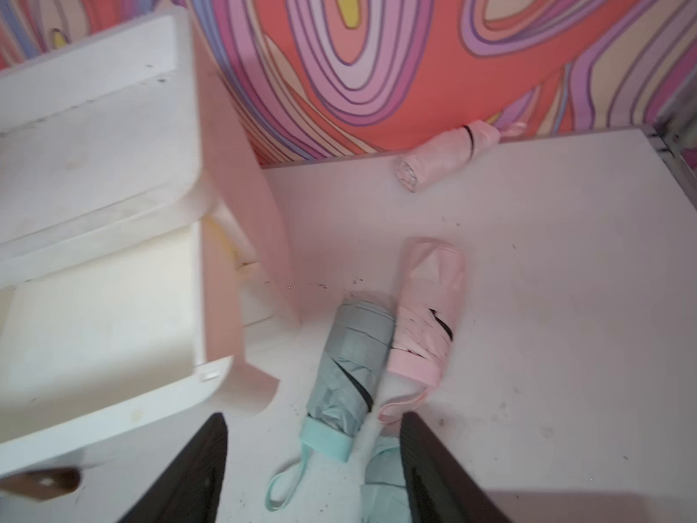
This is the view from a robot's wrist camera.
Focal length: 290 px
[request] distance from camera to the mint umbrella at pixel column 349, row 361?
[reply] 321 millimeters
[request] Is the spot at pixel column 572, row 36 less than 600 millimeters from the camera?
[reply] yes
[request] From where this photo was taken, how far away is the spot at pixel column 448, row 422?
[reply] 318 millimeters
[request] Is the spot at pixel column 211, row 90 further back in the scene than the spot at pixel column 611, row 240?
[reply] no
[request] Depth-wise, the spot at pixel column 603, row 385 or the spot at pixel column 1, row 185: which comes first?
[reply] the spot at pixel column 1, row 185
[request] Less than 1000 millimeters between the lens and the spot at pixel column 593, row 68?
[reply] yes
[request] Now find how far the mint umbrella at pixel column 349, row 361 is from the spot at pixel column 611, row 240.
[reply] 353 millimeters
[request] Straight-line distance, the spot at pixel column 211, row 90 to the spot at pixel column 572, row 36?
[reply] 465 millimeters
